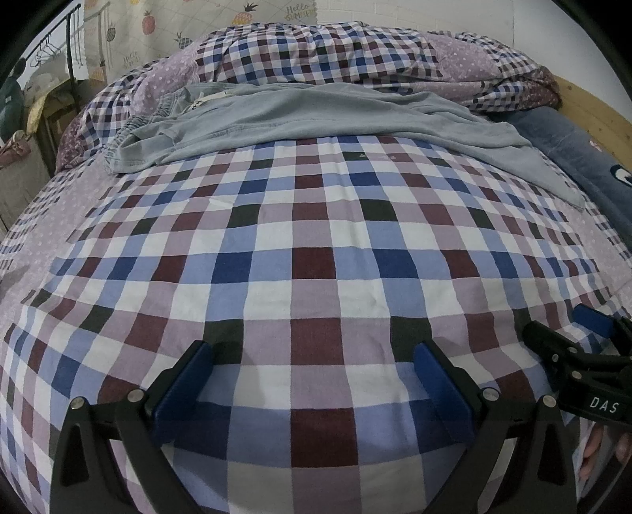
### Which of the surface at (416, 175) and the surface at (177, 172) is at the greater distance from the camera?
It would be the surface at (177, 172).

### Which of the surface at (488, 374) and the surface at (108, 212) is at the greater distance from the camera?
It would be the surface at (108, 212).

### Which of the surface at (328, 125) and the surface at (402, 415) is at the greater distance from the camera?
It would be the surface at (328, 125).

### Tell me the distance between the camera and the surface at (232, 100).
38.2 centimetres or so.

